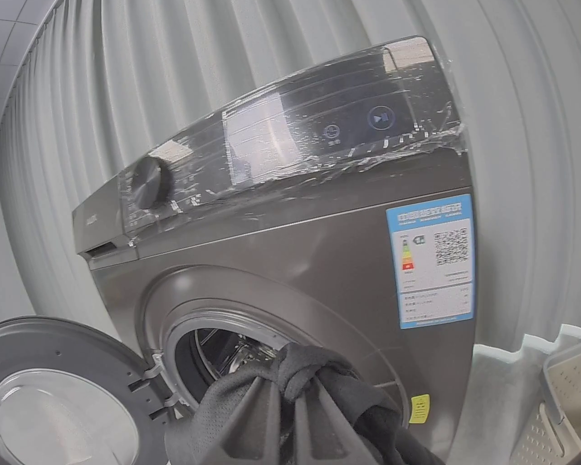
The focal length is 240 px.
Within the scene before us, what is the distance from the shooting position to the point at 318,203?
191 millimetres

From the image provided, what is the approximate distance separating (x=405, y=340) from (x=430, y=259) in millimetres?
83

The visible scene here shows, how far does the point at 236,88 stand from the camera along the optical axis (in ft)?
2.371

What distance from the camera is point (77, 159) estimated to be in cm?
102.9

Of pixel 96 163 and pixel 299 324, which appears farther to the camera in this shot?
pixel 96 163

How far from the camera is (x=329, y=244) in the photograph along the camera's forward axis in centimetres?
19.8

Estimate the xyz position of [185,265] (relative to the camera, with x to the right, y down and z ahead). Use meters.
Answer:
(-0.124, 0.039, 0.262)

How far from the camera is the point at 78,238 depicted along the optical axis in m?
0.340

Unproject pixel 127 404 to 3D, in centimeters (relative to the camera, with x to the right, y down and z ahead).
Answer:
(-29.5, 31.1, 30.6)

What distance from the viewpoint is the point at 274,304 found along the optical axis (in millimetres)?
244

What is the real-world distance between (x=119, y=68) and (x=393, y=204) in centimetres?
133.3

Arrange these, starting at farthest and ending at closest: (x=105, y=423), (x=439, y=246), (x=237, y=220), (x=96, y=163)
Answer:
(x=96, y=163) → (x=105, y=423) → (x=237, y=220) → (x=439, y=246)

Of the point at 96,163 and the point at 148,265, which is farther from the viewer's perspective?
the point at 96,163

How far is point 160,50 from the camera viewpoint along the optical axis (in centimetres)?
75.7

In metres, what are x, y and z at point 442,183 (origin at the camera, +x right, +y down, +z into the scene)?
(0.114, -0.037, 0.158)

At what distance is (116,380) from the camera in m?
0.303

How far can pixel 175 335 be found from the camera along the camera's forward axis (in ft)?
1.034

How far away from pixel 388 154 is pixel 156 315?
0.382 m

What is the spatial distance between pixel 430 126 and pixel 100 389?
22.33 inches

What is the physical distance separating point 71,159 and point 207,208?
5.089ft

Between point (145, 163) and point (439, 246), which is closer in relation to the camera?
point (439, 246)

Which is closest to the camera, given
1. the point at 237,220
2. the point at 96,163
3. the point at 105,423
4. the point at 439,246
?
the point at 439,246

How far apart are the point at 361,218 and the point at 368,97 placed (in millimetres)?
93
